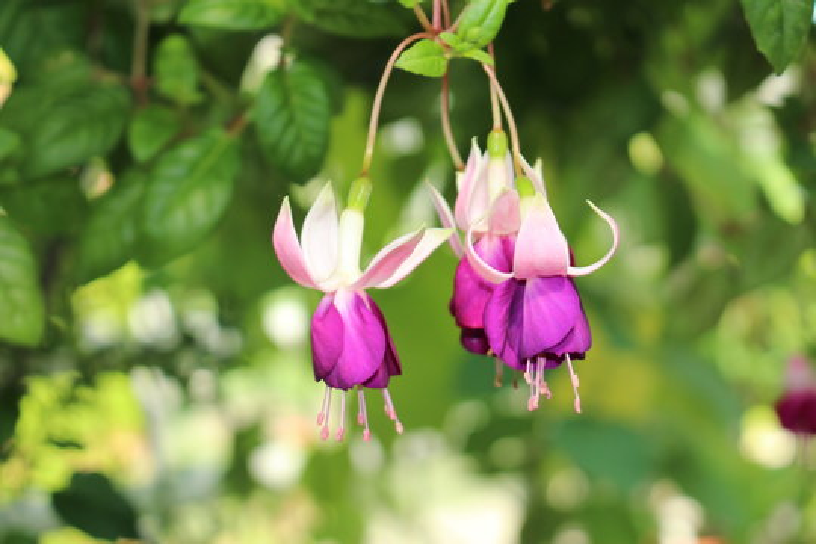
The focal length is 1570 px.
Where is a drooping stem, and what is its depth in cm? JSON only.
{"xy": [380, 98], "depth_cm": 36.8}
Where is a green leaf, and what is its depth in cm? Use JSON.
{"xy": [186, 195], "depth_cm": 42.9}
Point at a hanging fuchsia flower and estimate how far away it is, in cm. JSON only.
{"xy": [345, 296], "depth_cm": 38.4}
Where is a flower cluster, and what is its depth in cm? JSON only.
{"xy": [517, 271], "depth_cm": 36.5}
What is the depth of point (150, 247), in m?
0.43
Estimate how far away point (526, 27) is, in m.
0.56
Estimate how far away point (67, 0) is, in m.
0.52
